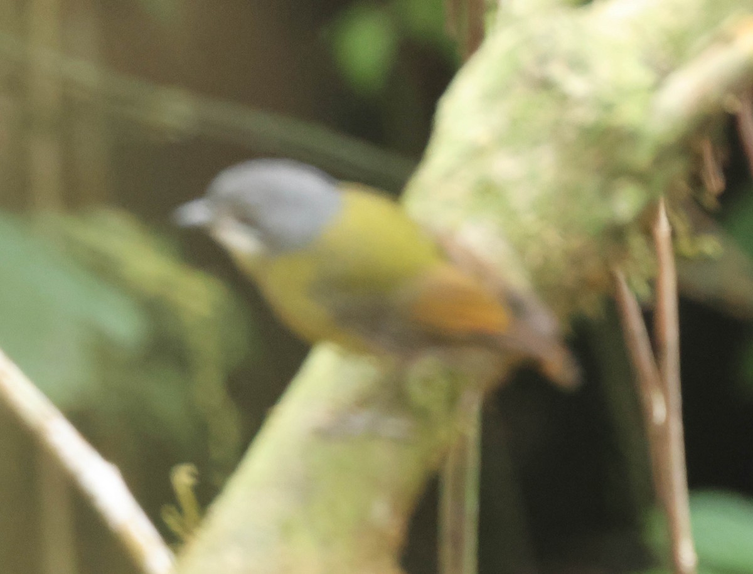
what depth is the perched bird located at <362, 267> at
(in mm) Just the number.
324

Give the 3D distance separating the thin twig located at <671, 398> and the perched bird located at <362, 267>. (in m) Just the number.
0.086

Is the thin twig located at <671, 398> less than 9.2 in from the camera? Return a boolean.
False

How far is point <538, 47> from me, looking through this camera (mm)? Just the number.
310

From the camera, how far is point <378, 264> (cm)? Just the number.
32.3

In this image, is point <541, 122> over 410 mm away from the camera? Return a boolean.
False

